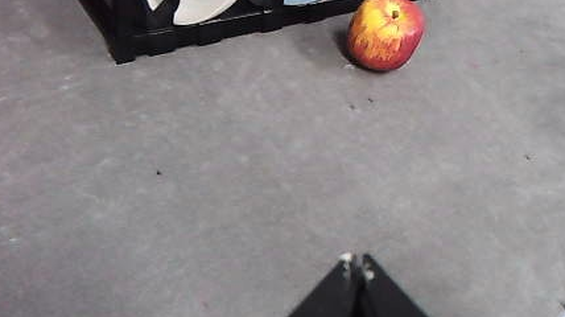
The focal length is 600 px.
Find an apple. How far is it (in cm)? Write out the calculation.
Location: (387, 27)
Edge pixels: (354, 17), (416, 48)
Apparent size = sqrt((416 - 354)**2 + (48 - 17)**2) = 69 px
Real size ~ 6.7 cm
Depth = focal length * real size / apparent size = 600 * 6.7 / 69 = 58.3 cm
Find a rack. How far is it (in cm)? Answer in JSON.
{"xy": [137, 31], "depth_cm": 50.4}
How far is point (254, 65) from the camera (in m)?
0.559
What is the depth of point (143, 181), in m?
0.436
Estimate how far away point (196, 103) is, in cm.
50.2
